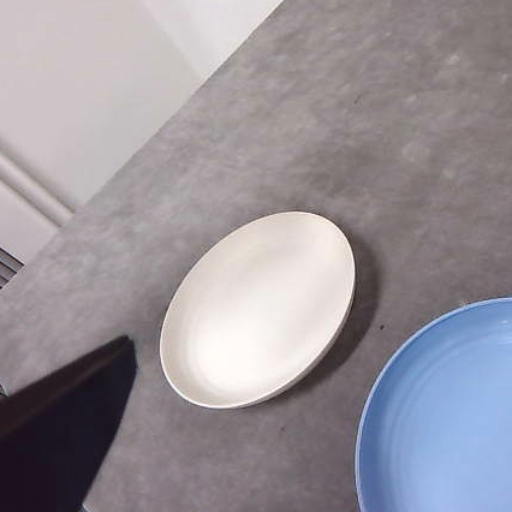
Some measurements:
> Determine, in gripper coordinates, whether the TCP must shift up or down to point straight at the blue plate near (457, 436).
You'd move down.
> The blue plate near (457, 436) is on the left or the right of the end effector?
From what I can see, right.
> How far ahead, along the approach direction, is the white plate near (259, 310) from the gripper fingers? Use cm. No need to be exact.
33 centimetres.
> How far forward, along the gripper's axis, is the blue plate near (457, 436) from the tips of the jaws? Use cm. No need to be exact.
17 centimetres along the approach axis.
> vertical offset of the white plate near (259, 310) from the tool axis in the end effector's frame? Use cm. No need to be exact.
Shift 19 centimetres down.
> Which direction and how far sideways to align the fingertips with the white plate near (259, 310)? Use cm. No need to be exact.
Estimate: 7 centimetres left.
